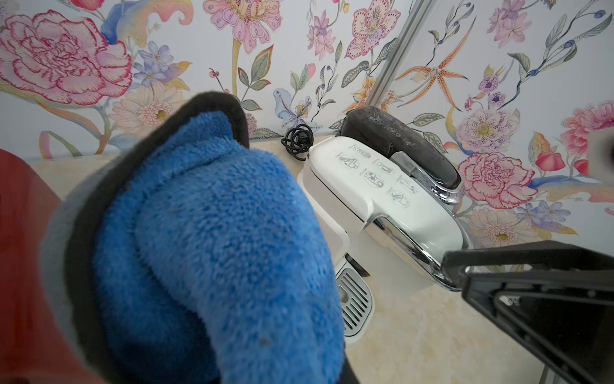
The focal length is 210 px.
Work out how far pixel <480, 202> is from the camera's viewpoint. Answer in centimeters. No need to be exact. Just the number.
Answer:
58
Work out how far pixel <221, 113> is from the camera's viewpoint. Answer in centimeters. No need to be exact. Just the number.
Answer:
8
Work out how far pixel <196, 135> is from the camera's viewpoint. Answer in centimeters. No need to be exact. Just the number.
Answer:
7
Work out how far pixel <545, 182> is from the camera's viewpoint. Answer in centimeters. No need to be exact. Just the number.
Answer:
48
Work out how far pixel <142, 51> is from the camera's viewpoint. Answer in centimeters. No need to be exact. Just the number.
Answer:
37
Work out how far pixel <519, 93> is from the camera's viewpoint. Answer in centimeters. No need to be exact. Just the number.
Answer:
49
